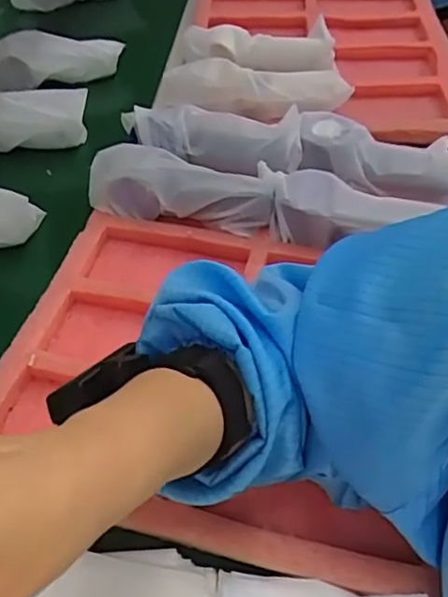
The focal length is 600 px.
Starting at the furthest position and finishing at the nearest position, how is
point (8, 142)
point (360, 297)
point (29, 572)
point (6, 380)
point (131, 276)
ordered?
point (8, 142)
point (131, 276)
point (6, 380)
point (360, 297)
point (29, 572)

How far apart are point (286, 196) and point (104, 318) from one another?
185mm

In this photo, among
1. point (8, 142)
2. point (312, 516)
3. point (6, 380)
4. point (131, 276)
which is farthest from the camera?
point (8, 142)

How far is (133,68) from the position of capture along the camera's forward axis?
0.803 m

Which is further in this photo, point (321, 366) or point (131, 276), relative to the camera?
point (131, 276)

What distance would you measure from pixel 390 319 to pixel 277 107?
0.438 meters

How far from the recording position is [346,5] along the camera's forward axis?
878 millimetres

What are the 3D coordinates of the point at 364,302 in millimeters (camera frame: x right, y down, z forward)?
(71, 2, 308)

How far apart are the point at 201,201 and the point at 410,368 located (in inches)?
11.96

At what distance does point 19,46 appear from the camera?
71.0 cm

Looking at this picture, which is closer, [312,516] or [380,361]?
[380,361]

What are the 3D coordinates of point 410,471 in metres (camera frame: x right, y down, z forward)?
(0.089, 0.083, 0.292)

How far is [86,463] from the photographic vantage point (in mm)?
251

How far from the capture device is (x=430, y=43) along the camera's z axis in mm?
782

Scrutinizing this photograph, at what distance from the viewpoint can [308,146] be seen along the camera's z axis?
1.856ft

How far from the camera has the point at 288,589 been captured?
358 mm

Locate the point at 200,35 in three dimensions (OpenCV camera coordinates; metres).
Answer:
(-0.029, -0.315, 0.711)

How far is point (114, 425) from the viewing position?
27.3 centimetres

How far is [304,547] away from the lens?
0.362 metres

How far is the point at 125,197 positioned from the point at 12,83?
300 mm

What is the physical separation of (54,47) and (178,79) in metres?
0.196

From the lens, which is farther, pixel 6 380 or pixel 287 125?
pixel 287 125
